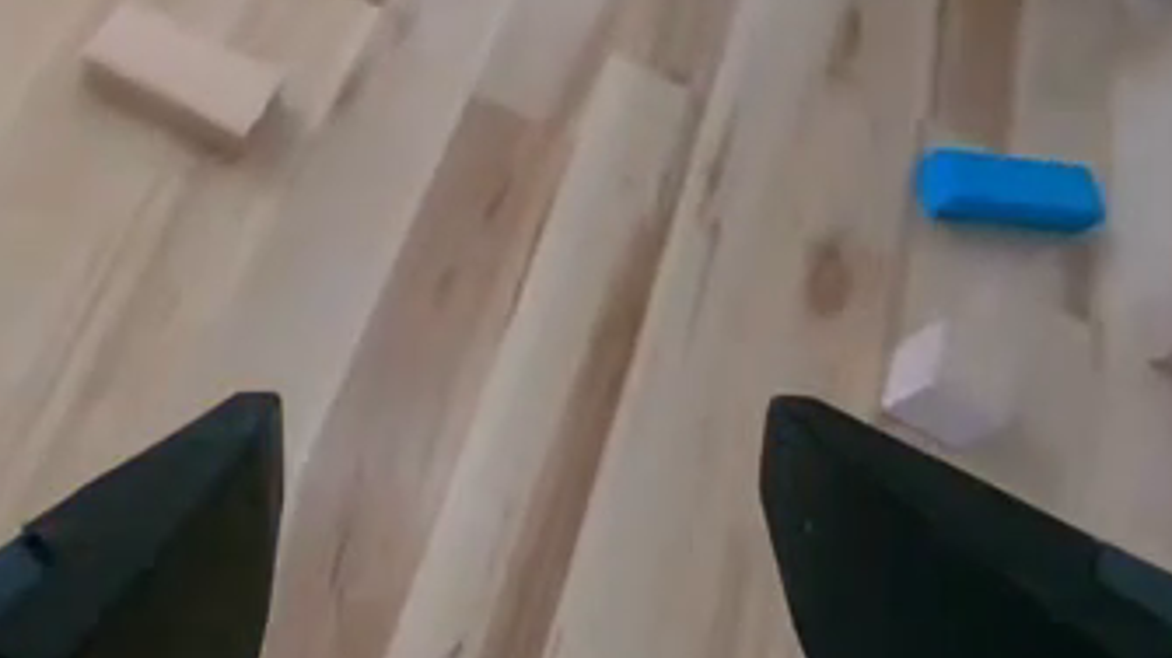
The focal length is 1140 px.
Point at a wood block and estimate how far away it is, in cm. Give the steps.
Position in the image: (173, 71)
Endpoints: (95, 37), (263, 116)
Apparent size = sqrt((263 - 95)**2 + (116 - 37)**2) = 186 px
Physical size ~ 6.2 cm
Distance = focal length * physical size / apparent size = 1140 * 6.2 / 186 = 38.0 cm
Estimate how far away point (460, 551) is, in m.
0.346
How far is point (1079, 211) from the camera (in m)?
0.459
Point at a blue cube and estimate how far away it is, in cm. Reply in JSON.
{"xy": [1037, 194], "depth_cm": 45.5}
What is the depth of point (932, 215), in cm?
45.6
